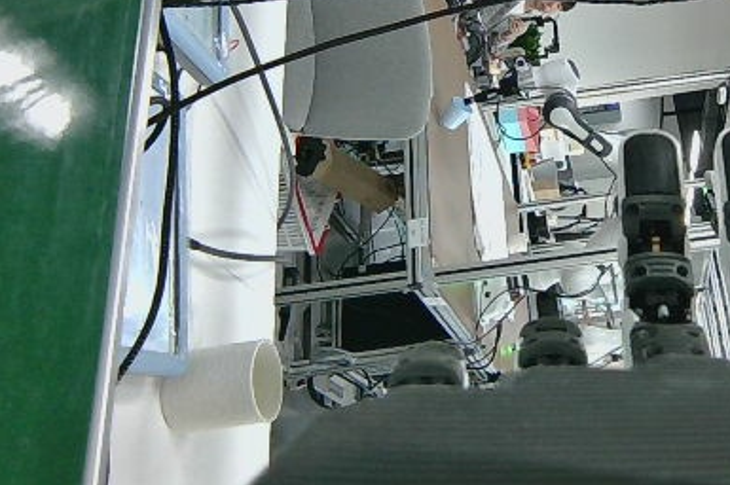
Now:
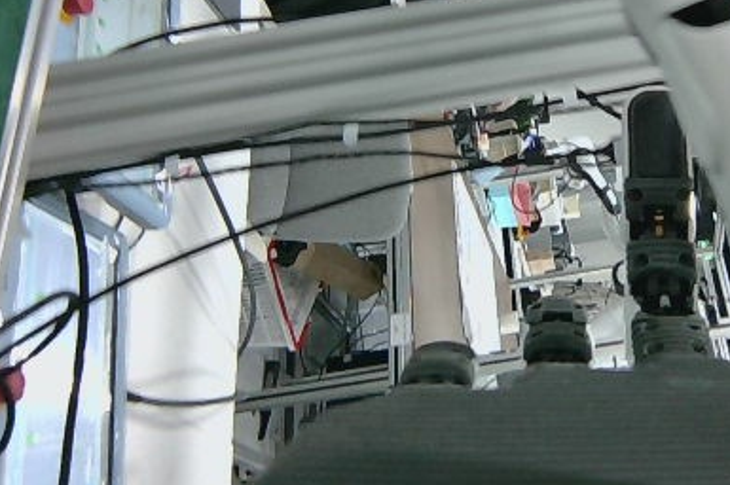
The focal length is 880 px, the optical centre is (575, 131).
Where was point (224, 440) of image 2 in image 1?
[268, 294]
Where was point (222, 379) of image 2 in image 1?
[264, 243]
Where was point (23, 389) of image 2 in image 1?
hidden
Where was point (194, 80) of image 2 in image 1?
out of view
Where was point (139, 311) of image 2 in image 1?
[195, 169]
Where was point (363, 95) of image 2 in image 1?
out of view
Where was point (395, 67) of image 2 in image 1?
out of view
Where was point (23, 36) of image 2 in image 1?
out of view
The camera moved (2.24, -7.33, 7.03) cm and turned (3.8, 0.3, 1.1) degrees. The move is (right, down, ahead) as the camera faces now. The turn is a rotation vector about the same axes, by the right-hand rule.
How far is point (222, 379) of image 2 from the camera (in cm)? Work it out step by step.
Same point in image 1: (264, 243)
Lens distortion: small
With the camera's turn undone = (264, 243) rotated by (-3.8, -0.3, -1.1) degrees = (258, 309)
Parallax in y = 309 - 379 = -70 px
Pixels from centre = 309 - 131 = 178 px
Depth = (focal length * move down - pixels from centre * move ahead) / parallax = (880 * (-7.33) - 178 * 7.03) / (-70) = (-6450.4 - 1251.34) / (-70) = -7701.74 / (-70) = 110.0 cm
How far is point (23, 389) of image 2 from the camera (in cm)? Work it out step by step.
Same point in image 1: hidden, so can't triangulate
Estimated depth: about 70.5 cm
